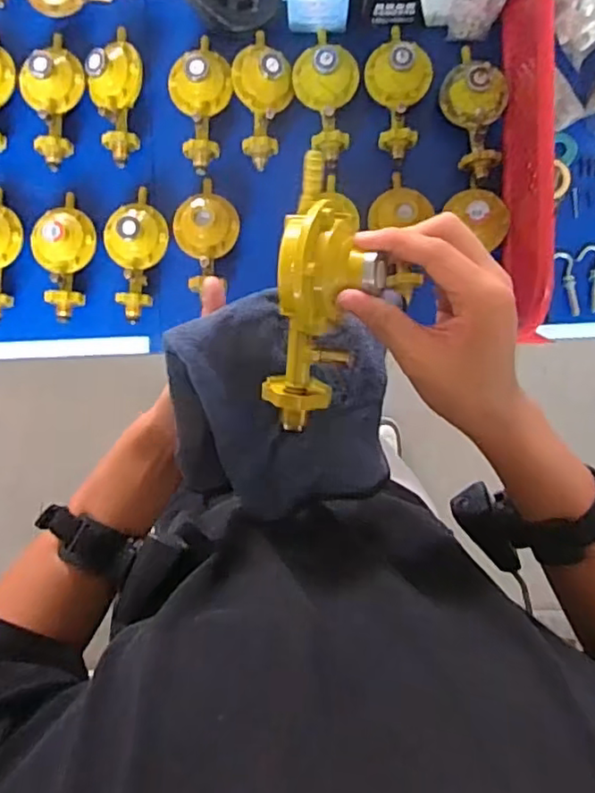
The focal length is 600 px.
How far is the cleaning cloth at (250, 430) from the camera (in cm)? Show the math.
Endpoints: (272, 289), (272, 519)
Real size: about 16.5 cm
Apparent size = 519 - 289 = 230 px
Distance = focal length * real size / apparent size = 600 * 16.5 / 230 = 43.0 cm
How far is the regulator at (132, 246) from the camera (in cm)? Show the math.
Endpoints: (144, 186), (132, 321)
Real size: about 17.7 cm
Apparent size = sqrt((144 - 132)^2 + (321 - 186)^2) = 136 px
Distance = focal length * real size / apparent size = 600 * 17.7 / 136 = 78.1 cm
